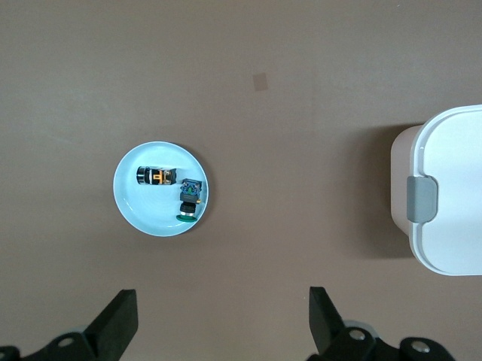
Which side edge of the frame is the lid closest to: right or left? Right.
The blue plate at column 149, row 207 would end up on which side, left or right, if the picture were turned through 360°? Left.
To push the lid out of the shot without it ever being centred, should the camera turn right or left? Left.
